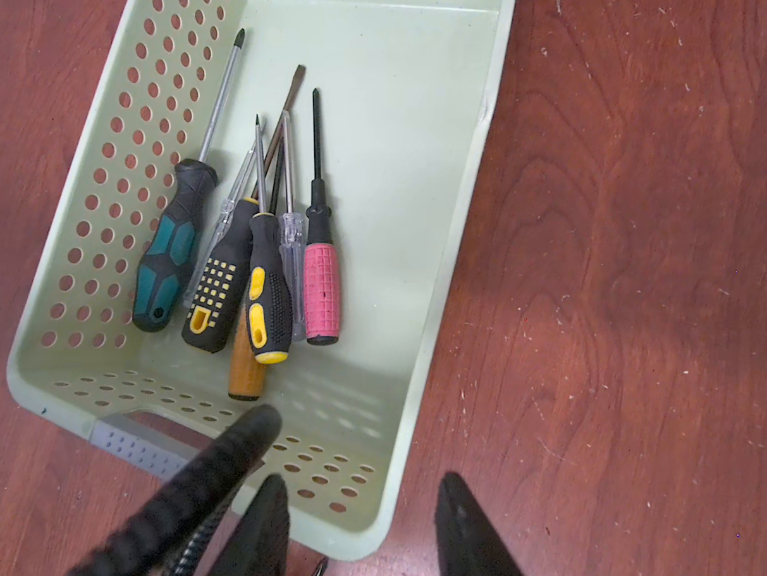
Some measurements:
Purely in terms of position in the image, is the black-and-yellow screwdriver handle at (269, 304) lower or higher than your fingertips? higher
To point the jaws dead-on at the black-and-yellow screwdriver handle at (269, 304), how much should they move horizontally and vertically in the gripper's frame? left 5.9 cm, down 4.2 cm
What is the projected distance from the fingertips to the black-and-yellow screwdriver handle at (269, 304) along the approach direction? ~14.4 cm
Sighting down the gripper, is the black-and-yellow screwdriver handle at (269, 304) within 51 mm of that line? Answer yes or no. no
